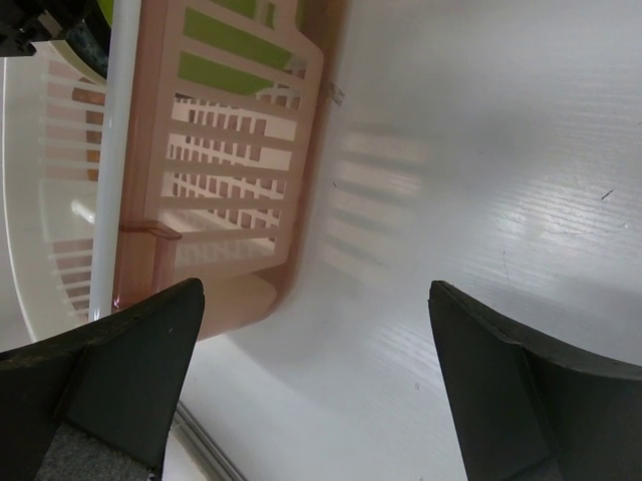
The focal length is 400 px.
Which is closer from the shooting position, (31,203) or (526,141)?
(526,141)

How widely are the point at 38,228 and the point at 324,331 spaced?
1.043 feet

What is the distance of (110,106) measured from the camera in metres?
0.18

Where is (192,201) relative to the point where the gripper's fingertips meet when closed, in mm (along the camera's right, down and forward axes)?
(-76, -40, 84)

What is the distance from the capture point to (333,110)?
311 millimetres

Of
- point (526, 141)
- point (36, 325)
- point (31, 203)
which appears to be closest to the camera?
point (526, 141)

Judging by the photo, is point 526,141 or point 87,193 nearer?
point 526,141

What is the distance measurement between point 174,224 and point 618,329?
0.771 feet

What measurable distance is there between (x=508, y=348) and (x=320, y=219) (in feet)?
0.81

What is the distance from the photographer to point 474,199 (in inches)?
9.21

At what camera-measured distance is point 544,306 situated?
0.21 metres

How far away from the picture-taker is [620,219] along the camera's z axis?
186 millimetres

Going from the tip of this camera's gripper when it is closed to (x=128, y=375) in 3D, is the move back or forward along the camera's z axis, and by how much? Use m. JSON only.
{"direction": "back", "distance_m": 0.054}

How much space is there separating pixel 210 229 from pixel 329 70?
154mm

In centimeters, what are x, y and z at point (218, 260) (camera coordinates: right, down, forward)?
(-7.4, 1.5, 26.0)

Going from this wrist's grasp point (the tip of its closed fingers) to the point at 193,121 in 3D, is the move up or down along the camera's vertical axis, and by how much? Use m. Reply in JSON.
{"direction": "up", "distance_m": 0.084}

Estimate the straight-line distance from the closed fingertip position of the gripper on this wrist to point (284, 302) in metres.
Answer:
0.21

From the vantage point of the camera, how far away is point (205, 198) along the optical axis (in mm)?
242

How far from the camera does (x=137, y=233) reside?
0.658ft

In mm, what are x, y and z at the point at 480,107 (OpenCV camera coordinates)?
(89, -77, 231)

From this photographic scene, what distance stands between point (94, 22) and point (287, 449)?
402mm

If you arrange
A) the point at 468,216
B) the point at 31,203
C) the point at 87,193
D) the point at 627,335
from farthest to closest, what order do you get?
the point at 87,193, the point at 31,203, the point at 468,216, the point at 627,335

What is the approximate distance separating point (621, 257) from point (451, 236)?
0.09 m

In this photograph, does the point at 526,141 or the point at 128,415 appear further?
the point at 526,141

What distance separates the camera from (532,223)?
0.697 ft

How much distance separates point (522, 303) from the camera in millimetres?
216

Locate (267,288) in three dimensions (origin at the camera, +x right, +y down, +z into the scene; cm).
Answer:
(-5.0, 4.1, 31.8)
